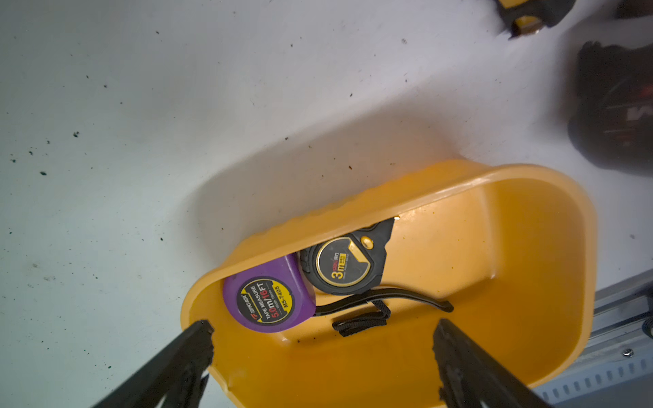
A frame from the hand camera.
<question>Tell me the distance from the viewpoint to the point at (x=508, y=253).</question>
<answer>Around 182mm.</answer>
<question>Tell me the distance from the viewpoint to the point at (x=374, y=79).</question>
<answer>Around 150mm.</answer>
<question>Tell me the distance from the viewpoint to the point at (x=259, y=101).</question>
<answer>Around 156mm.</answer>
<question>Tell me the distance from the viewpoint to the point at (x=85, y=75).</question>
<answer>Around 154mm.</answer>
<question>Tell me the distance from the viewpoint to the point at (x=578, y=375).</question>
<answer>Around 248mm.</answer>
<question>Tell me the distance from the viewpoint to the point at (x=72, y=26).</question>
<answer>Around 144mm.</answer>
